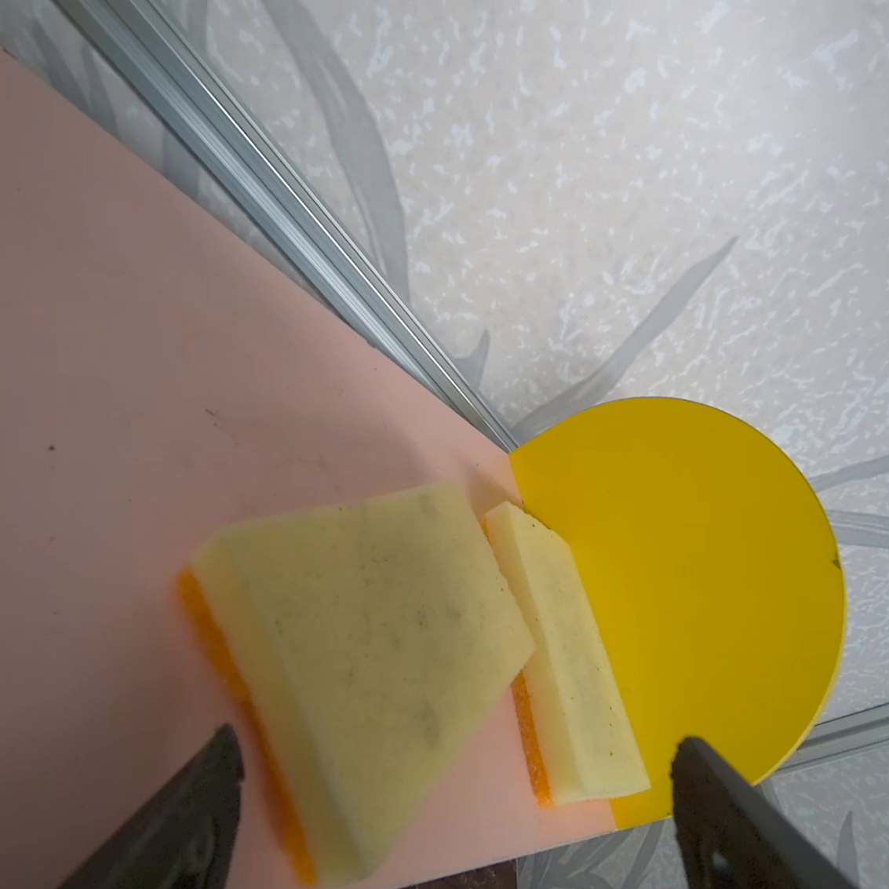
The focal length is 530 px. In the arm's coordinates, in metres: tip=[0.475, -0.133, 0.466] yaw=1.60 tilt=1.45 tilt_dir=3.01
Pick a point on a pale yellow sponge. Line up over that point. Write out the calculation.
Pale yellow sponge: at (581, 743)
Going straight down, the gripper lands at: (328, 821)
Gap right in the picture: about 0.109 m
Gap up in the picture: about 0.054 m
Picture right, in the arm's axes = (cos(yaw), sin(yaw)) = (cos(1.60), sin(1.60)) = (-0.029, 1.000)
Picture up, in the arm's axes = (-sin(yaw), cos(yaw)) = (-1.000, -0.029)
Move = gap right * picture right + gap up * picture up = 0.109 * (-0.029, 1.000) + 0.054 * (-1.000, -0.029) = (-0.057, 0.107) m
Target = tip + move = (0.475, -0.133) + (-0.057, 0.107) = (0.418, -0.026) m
Distance to move = sqrt((-0.057)^2 + 0.107^2) = 0.121 m
Lined up before moving (within 0.02 m)? 0.121 >= 0.02, so no
